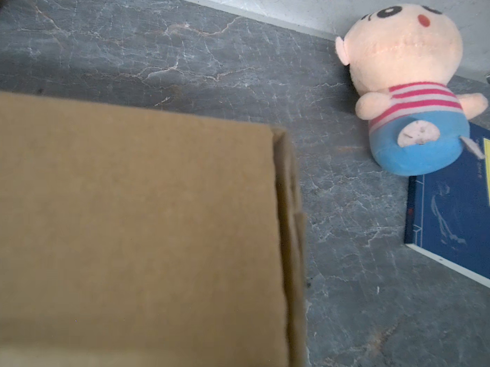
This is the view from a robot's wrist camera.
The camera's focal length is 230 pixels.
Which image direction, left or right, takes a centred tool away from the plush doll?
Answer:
Left.
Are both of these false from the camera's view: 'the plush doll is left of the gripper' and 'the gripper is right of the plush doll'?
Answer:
Yes.
